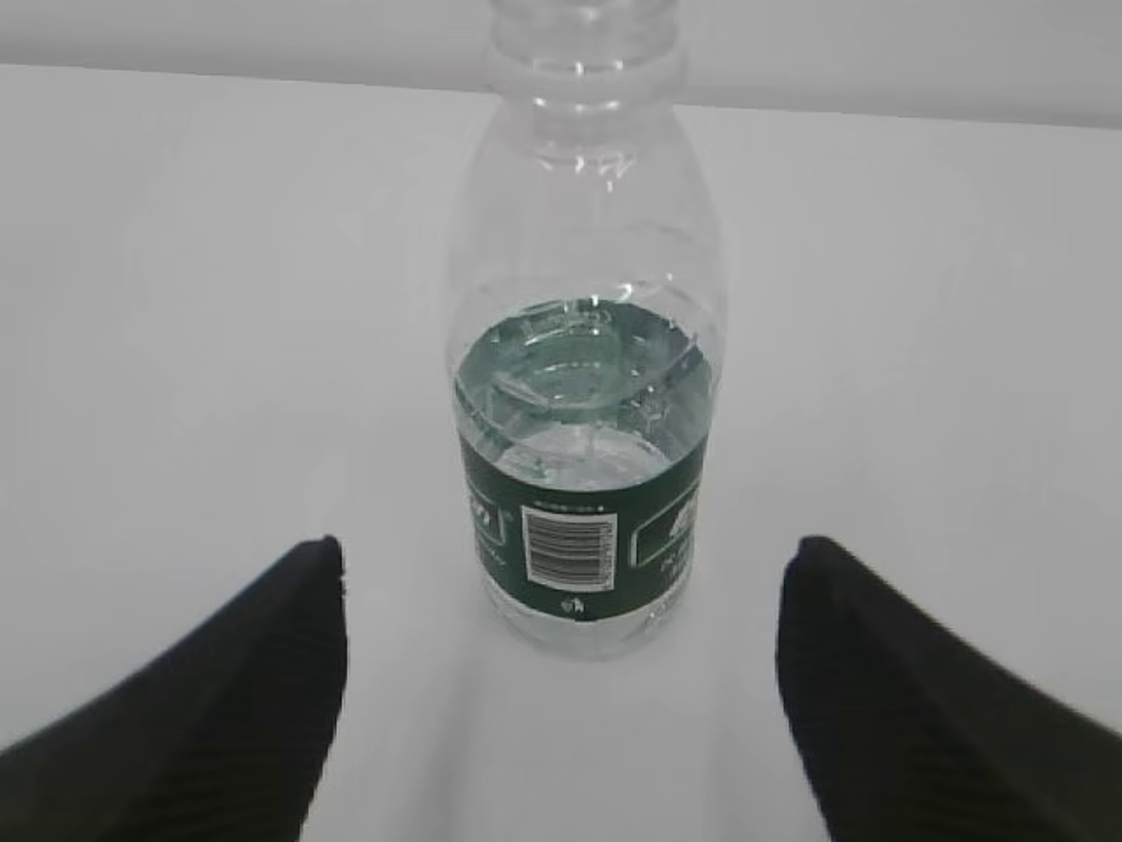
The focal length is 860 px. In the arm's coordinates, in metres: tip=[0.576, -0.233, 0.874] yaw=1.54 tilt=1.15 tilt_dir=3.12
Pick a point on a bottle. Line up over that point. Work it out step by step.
Bottle: at (582, 430)
Where the gripper would land: (561, 819)
Offset right in the picture: about 0.006 m
Offset up in the picture: about 0.045 m
Picture right, in the arm's axes = (cos(yaw), sin(yaw)) = (cos(1.54), sin(1.54)) = (0.031, 1.000)
Picture up, in the arm's axes = (-sin(yaw), cos(yaw)) = (-1.000, 0.031)
Move = offset right * picture right + offset up * picture up = 0.006 * (0.031, 1.000) + 0.045 * (-1.000, 0.031) = (-0.045, 0.007) m
New position = tip + move = (0.576, -0.233) + (-0.045, 0.007) = (0.531, -0.226) m
Length of the move = sqrt((-0.045)^2 + 0.007^2) = 0.046 m
Lined up before the move (within 0.02 m)? 0.046 >= 0.02, so no
